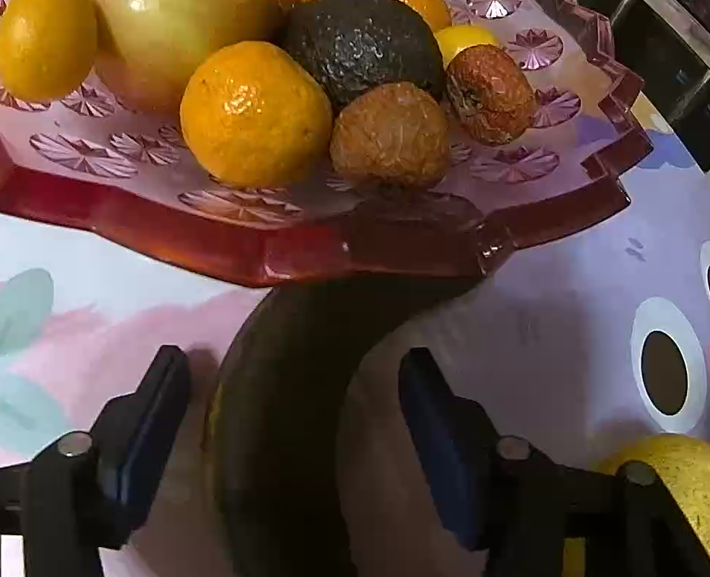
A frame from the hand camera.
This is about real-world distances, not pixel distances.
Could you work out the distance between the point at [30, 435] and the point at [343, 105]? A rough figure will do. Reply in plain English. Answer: Somewhere around 13 centimeters.
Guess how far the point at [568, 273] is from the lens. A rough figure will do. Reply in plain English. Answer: About 18 centimeters.
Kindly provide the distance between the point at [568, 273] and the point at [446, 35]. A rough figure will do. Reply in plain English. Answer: My estimate is 11 centimeters.
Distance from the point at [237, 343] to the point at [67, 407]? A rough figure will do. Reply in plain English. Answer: About 6 centimeters apart.
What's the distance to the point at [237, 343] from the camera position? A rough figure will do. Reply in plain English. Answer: Around 11 centimeters.
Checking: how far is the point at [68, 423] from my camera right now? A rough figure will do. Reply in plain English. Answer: 11 centimeters from the camera.
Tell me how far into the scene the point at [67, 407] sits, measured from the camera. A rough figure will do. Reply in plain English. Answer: Depth: 11 centimeters.
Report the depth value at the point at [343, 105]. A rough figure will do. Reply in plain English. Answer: Estimated at 12 centimeters.
